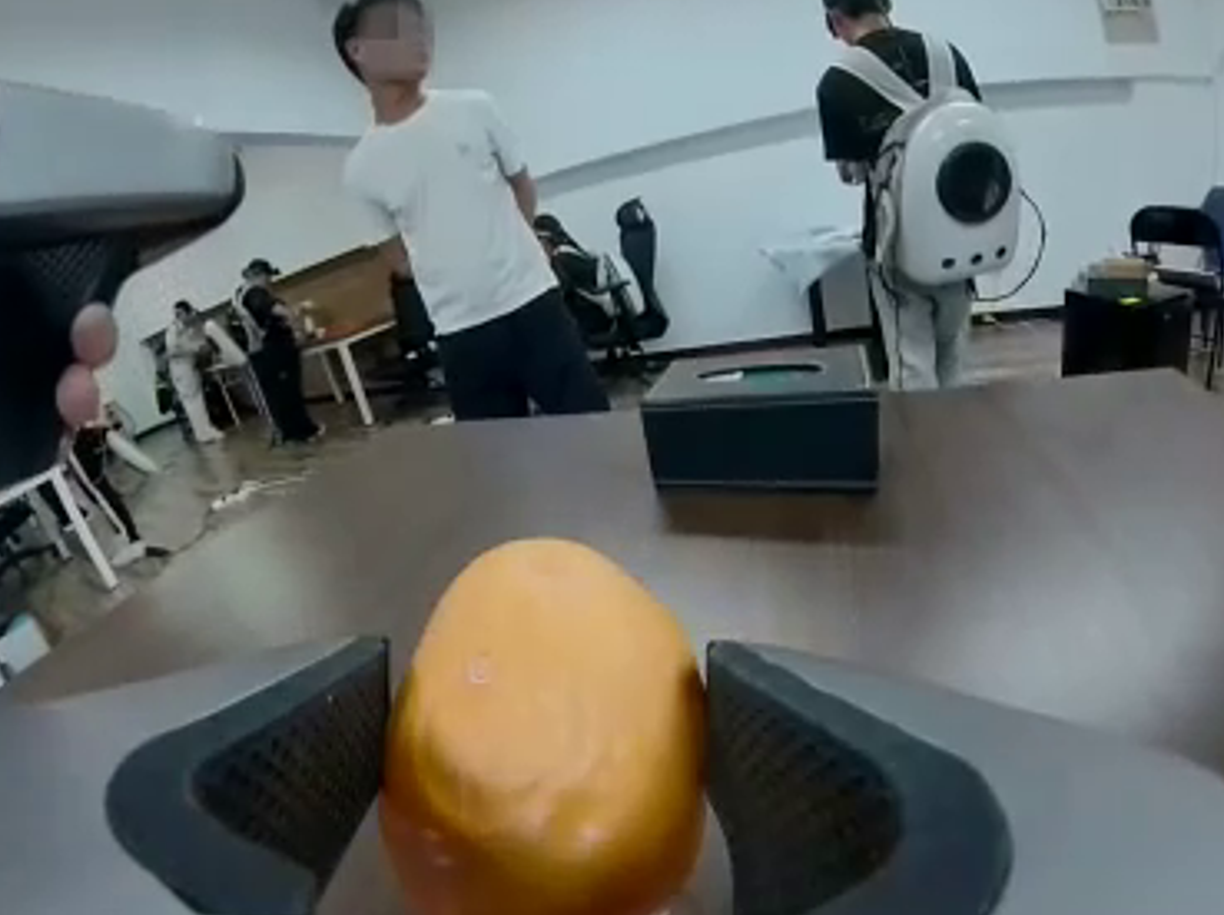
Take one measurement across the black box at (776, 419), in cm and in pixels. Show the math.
Real size: about 21.0 cm
Edges: (641, 419), (877, 419)
Apparent size = 877 - 641 = 236 px
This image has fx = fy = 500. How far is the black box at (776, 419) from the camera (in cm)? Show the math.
Depth = focal length * real size / apparent size = 500 * 21.0 / 236 = 44.5 cm
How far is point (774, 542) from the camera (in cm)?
38.2
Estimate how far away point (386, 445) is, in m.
0.899
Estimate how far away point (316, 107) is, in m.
3.311
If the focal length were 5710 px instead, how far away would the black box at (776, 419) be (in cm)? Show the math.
Depth = focal length * real size / apparent size = 5710 * 21.0 / 236 = 508.1 cm
